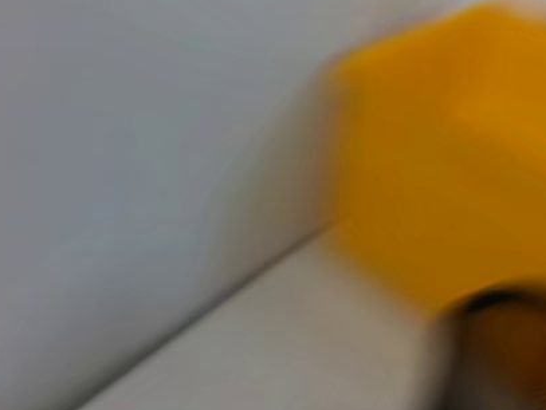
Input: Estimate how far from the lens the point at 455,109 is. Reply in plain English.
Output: The point at 455,109 has a depth from the camera of 507mm.
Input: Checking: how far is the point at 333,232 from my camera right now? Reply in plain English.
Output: The point at 333,232 sits 499mm from the camera.
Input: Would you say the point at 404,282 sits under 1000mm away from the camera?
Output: Yes.
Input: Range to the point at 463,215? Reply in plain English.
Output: The depth of the point at 463,215 is 403mm.
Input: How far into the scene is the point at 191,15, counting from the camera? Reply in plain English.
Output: Judging by eye, the point at 191,15 is 321mm from the camera.
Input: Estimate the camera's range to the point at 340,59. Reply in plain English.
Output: The point at 340,59 sits 423mm from the camera.
